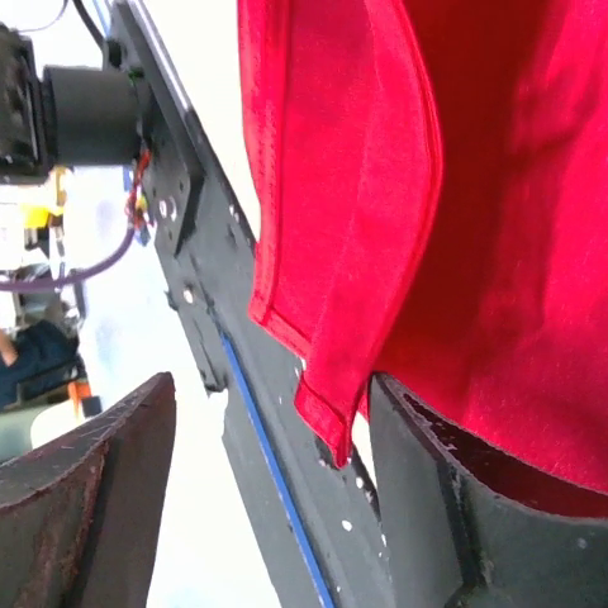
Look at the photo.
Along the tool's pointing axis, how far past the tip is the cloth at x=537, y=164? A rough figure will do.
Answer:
25 millimeters
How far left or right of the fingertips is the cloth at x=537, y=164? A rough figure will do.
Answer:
right by 62 millimeters
